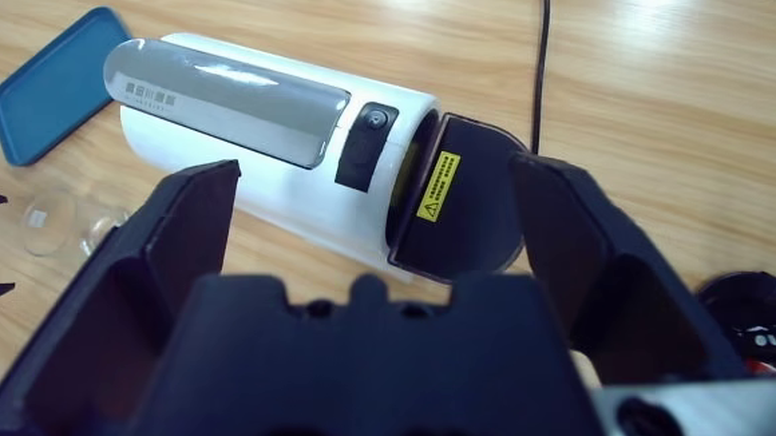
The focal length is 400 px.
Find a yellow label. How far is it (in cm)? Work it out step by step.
Location: (446, 163)
Opposite edges: (426, 218), (450, 154)
Size in the image = sqrt((450 - 426)**2 + (218 - 154)**2) = 68 px
Real size ~ 4.3 cm
Distance from the camera = focal length * real size / size in the image = 400 * 4.3 / 68 = 25.3 cm
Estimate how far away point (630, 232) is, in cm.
7.7
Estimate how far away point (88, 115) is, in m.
0.54
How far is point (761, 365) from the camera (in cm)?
28.4
